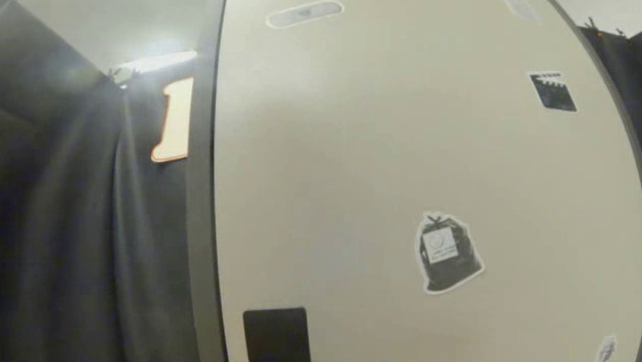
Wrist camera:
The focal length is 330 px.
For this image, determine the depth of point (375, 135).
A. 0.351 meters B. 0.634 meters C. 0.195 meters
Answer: C.
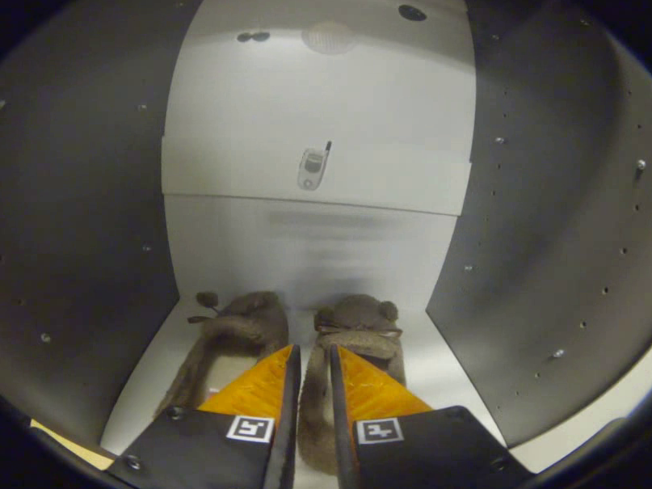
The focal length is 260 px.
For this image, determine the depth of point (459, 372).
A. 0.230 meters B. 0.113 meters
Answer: A.
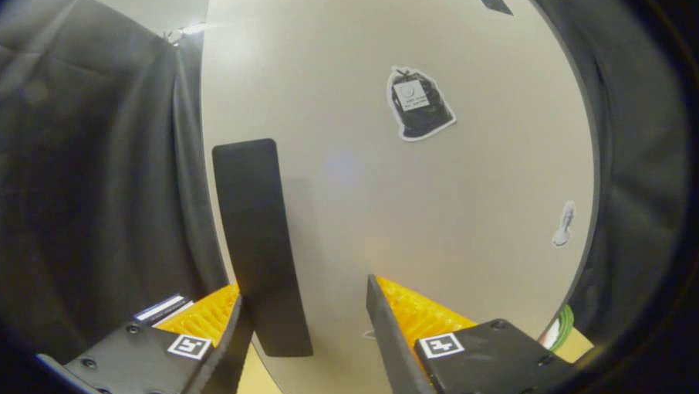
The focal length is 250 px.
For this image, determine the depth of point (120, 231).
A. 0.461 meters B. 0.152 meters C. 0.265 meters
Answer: A.
